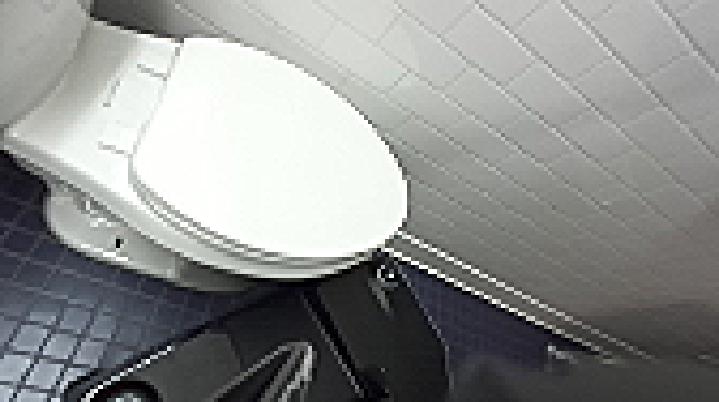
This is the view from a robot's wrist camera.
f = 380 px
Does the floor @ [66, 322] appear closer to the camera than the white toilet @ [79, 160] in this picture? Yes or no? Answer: No.
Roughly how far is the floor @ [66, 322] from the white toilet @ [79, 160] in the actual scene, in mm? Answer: 458 millimetres.
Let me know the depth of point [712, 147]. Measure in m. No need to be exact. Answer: 0.75 metres.
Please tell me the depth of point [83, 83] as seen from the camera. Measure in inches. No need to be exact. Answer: 20 inches.
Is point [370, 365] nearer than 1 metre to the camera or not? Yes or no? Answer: Yes.
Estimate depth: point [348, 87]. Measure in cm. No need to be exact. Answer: 77 centimetres.
